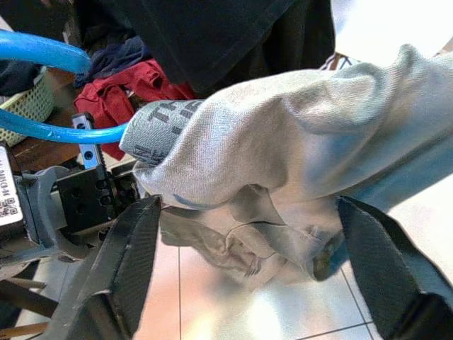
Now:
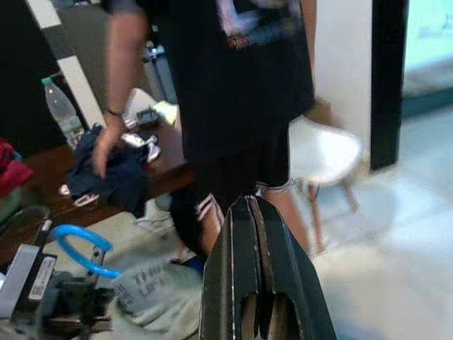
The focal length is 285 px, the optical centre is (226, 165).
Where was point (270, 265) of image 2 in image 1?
on the gripper
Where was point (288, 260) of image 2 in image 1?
on the gripper
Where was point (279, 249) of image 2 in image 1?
on the gripper
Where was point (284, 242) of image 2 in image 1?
on the gripper
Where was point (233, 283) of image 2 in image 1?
on the gripper
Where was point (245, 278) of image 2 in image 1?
on the gripper
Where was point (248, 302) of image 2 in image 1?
on the gripper
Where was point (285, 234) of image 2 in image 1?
on the gripper
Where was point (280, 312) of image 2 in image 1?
on the gripper
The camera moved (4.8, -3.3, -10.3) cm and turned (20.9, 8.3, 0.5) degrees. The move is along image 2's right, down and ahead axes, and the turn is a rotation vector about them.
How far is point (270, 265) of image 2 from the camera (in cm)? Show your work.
In image 1: it moves with the camera, so can't triangulate
Estimated depth ≈ 7.1 cm
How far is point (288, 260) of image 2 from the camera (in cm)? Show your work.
In image 1: it moves with the camera, so can't triangulate
Estimated depth ≈ 7.3 cm
